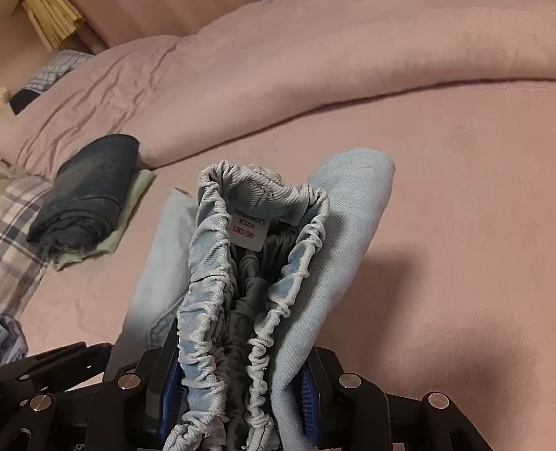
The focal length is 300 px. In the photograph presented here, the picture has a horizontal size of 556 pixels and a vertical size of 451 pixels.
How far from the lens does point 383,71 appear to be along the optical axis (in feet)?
0.998

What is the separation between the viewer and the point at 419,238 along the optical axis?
7.91 inches

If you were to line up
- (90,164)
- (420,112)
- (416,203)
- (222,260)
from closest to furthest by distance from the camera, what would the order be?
(222,260) < (416,203) < (420,112) < (90,164)

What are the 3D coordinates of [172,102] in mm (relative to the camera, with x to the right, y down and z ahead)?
(-186, -229, 507)

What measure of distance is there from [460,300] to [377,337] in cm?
5.7

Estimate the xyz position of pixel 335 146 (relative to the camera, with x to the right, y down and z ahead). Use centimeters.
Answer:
(6.2, -8.4, 31.5)

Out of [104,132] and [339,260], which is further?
[104,132]

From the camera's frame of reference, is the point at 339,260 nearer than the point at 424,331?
Yes

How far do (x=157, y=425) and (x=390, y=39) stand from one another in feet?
1.260

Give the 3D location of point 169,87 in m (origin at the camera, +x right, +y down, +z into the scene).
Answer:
(-0.269, -0.361, 0.701)

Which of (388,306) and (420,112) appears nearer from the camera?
(388,306)

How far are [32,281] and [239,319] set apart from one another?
65.6cm

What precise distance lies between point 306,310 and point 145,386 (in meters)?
0.052

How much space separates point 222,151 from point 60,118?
62.5cm

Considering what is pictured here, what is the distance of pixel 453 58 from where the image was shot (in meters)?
0.260

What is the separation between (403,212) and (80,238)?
16.87 inches

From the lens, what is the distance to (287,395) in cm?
8.2

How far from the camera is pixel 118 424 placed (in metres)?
0.054

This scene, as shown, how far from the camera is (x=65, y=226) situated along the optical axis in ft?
1.284

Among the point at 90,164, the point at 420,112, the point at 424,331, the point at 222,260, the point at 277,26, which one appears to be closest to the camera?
the point at 222,260

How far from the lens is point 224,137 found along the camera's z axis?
435 mm

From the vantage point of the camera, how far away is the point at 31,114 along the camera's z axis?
0.658 metres

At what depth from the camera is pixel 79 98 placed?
0.726m
